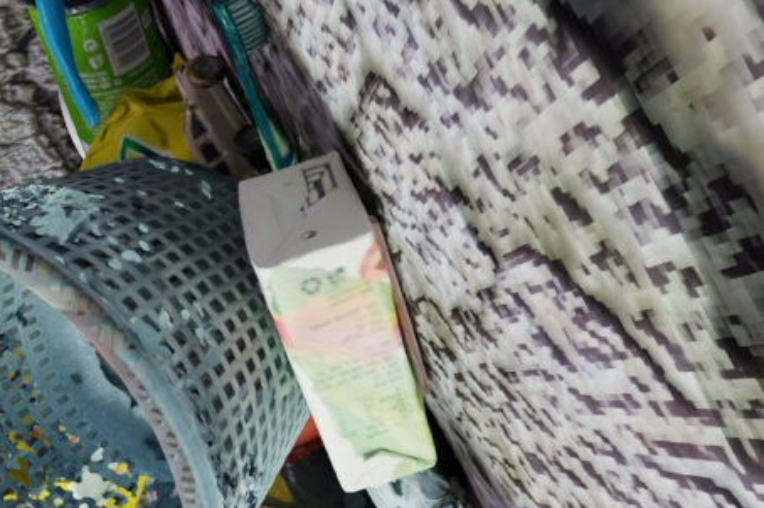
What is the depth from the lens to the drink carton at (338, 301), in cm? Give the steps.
Opposite edges: (282, 168), (394, 482)
Physical size across the line of sight ≈ 12.1 cm
Apparent size = √((394 - 282)² + (482 - 168)²) = 333 px
Focal length ≈ 1540 px
Depth = focal length × physical size / apparent size = 1540 × 12.1 / 333 = 56.0 cm
